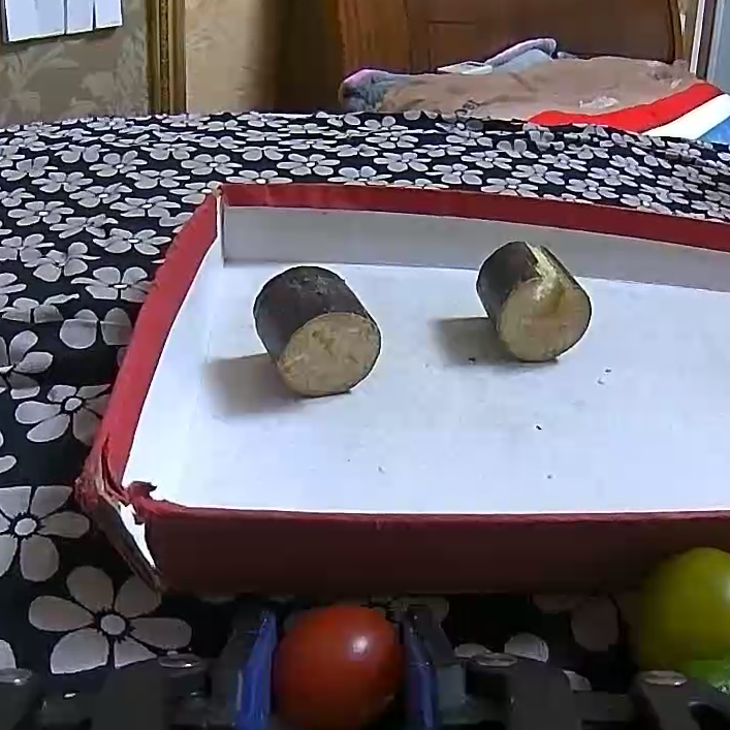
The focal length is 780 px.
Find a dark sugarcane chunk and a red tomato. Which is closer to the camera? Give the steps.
Dark sugarcane chunk: at (318, 331), depth ≈ 22.8 cm
Red tomato: at (341, 654), depth ≈ 13.0 cm
Depths: 13.0 < 22.8
Answer: red tomato
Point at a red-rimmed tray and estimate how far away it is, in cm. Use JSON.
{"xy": [467, 467], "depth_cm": 22.4}
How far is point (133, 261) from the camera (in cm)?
33.6
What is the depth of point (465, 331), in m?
0.286
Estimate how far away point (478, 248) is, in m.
0.325
